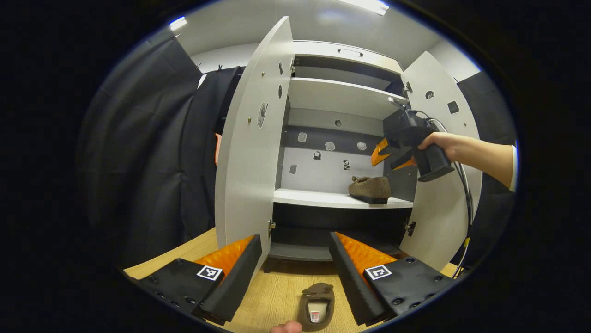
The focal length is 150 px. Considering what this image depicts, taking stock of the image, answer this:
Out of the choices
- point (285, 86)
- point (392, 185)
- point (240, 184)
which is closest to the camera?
point (240, 184)

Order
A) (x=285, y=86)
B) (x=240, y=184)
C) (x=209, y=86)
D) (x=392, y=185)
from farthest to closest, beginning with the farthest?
(x=209, y=86) > (x=392, y=185) > (x=285, y=86) > (x=240, y=184)

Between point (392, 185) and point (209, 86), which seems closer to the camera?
point (392, 185)

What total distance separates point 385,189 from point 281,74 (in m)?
0.451

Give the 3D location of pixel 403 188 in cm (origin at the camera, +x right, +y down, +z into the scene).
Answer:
(42.3, 8.6, 46.0)

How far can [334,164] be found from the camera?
0.706 m

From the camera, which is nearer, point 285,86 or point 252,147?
point 252,147

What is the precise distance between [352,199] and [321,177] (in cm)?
26.8

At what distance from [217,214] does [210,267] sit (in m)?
0.091

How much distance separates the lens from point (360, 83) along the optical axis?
22.45 inches

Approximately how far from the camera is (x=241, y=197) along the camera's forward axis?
0.193 metres

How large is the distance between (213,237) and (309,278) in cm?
52.5

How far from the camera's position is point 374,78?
0.509 meters

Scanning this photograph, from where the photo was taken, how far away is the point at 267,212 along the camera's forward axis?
13.68 inches

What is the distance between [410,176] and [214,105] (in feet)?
4.092

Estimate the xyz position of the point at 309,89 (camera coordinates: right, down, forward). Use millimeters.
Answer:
(57, -357, 511)

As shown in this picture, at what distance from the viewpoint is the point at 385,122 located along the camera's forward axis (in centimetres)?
63.1

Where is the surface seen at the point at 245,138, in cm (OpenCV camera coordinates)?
(-6.6, -4.7, 18.9)

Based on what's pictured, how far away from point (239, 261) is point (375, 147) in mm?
771

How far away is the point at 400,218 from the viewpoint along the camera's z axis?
418 mm

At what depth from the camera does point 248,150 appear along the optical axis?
0.204m

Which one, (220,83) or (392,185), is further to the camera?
(220,83)

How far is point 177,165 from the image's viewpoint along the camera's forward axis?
2.387 ft
